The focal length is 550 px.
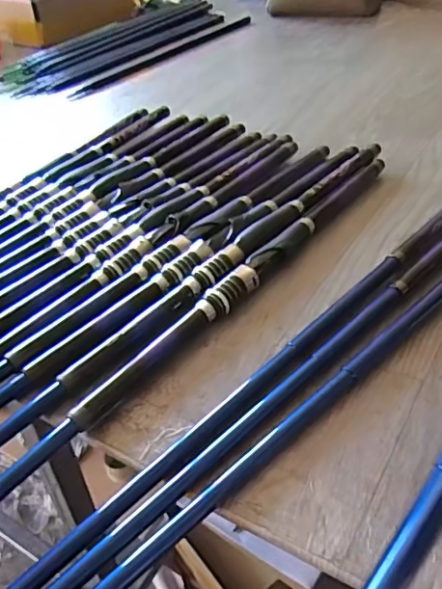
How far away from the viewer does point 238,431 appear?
0.416 meters

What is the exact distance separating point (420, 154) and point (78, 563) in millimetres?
669

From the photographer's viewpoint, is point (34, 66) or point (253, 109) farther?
point (34, 66)

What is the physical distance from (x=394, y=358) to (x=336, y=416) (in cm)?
7.2

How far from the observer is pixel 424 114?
880mm

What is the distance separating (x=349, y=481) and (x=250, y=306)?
206 mm

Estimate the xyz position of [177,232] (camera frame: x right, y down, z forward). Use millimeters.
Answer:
(-50, -69, 619)

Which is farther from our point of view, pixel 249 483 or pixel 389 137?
pixel 389 137

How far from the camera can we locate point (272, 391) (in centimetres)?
44.3

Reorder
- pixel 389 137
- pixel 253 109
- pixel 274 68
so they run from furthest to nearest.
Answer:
pixel 274 68 > pixel 253 109 > pixel 389 137

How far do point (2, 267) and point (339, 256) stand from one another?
37.2cm

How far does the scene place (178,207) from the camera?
25.69 inches

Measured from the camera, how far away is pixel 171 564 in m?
0.956

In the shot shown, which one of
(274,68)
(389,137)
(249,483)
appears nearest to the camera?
(249,483)

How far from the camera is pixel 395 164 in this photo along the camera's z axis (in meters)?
0.754

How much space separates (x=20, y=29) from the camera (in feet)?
4.702

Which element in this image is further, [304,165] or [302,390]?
[304,165]

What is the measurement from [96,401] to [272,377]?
146mm

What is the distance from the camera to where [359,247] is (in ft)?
2.022

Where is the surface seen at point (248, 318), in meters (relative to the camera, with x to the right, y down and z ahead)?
(0.026, 0.024, 0.525)

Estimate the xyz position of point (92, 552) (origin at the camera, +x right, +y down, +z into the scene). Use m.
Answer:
(-0.084, 0.168, 0.343)

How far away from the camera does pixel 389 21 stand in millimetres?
1372

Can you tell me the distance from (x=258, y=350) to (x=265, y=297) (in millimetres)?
72
